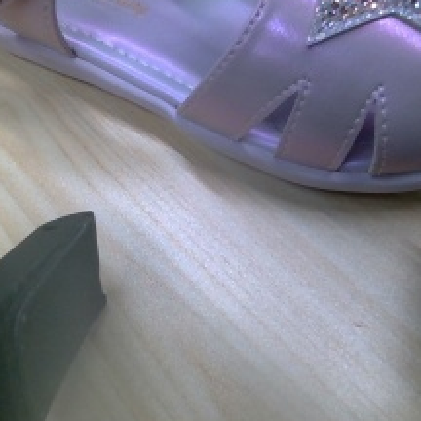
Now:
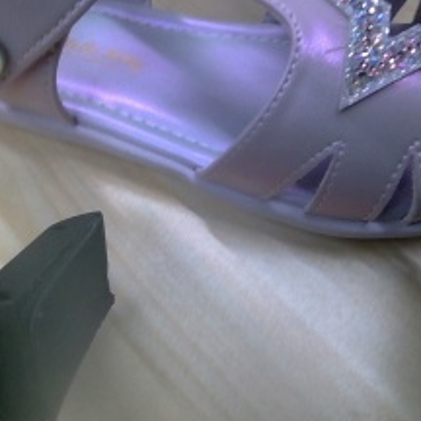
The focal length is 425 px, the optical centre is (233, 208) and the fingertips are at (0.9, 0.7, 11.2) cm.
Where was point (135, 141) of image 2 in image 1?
[125, 76]
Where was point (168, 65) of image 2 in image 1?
[169, 11]
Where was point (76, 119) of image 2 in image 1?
[75, 52]
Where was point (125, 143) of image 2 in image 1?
[117, 77]
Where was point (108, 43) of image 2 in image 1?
out of view
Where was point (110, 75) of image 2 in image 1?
[114, 17]
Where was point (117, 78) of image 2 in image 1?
[120, 21]
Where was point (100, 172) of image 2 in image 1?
[97, 109]
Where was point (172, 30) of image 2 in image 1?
out of view
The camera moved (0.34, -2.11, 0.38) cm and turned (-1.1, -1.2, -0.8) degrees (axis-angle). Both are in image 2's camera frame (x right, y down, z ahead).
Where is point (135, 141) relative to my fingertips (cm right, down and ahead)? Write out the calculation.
Same point in image 1: (125, 76)
Lens distortion: small
Without the rotation = (125, 76) rotated by (1.1, 1.2, 0.8) degrees = (136, 66)
Shift in y = 66 - 141 = -75 px
Pixels from centre = 66 - 208 = -142 px
Depth = (focal length * move down - pixels from centre * move ahead) / shift = (425 * (-2.11) - (-142) * 0.38) / (-75) = (-896.75 - (-53.96)) / (-75) = -842.79 / (-75) = 11.2 cm
Right of the camera = (x - centre x) * depth / focal length = (135 - 233) * 11.2 / 425 = -2.6 cm
Down from the camera = (y - centre y) * depth / focal length = (141 - 208) * 11.2 / 425 = -1.8 cm
Offset = (right, down, depth) - fingertips = (-2.6, -1.8, 11.2) - (0.9, 0.7, 11.2) = (-3.5, -2.5, 0.0) cm
Is that point where the fingertips would close? no
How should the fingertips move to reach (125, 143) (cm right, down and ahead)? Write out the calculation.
Same point in image 1: (117, 77)
Lens distortion: small
Without the rotation = (117, 77) rotated by (1.1, 1.2, 0.8) degrees = (128, 67)
Shift in y = 67 - 143 = -76 px
Pixels from centre = 67 - 208 = -141 px
Depth = (focal length * move down - pixels from centre * move ahead) / shift = (425 * (-2.11) - (-141) * 0.38) / (-76) = (-896.75 - (-53.58)) / (-76) = -843.17 / (-76) = 11.1 cm
Right of the camera = (x - centre x) * depth / focal length = (125 - 233) * 11.1 / 425 = -2.8 cm
Down from the camera = (y - centre y) * depth / focal length = (143 - 208) * 11.1 / 425 = -1.7 cm
Offset = (right, down, depth) - fingertips = (-2.8, -1.7, 11.1) - (0.9, 0.7, 11.2) = (-3.7, -2.4, -0.1) cm
Is that point where the fingertips would close? no
